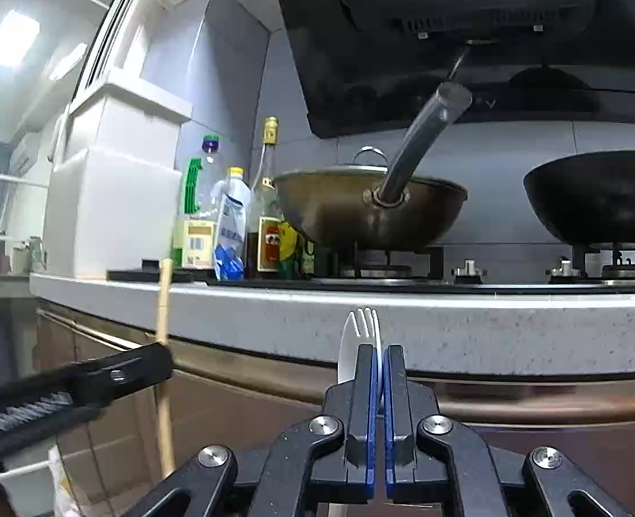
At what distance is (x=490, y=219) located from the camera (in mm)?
699

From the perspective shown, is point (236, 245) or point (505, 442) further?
point (236, 245)

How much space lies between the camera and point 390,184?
0.391 meters

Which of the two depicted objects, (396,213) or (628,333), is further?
(396,213)

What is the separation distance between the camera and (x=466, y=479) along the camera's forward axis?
59mm

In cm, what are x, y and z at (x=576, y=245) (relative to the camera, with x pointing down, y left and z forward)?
(-2.1, -36.6, 40.5)

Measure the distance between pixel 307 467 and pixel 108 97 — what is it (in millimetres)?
667

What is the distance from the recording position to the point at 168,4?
0.836 metres

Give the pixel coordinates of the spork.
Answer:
(357, 332)

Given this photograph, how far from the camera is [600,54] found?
46.1 centimetres

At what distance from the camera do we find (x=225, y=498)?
0.065 meters

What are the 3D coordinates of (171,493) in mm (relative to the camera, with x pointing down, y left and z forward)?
(51, 35, 61)

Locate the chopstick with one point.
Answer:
(163, 309)

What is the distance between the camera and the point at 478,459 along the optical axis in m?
0.064

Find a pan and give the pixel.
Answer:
[618,205]

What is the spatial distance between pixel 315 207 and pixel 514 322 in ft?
1.216

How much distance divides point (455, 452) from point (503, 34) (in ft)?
2.505

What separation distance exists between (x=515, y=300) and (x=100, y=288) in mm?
459

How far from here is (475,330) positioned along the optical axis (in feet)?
0.619

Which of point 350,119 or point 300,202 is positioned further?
point 350,119
